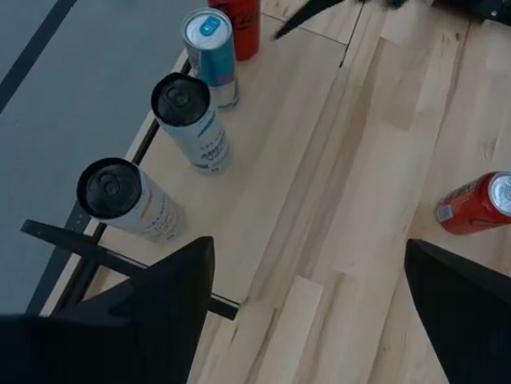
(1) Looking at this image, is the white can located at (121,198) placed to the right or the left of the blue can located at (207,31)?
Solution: left
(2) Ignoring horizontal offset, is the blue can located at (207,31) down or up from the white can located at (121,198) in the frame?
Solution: up
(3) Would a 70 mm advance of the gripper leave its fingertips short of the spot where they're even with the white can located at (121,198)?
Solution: Yes.
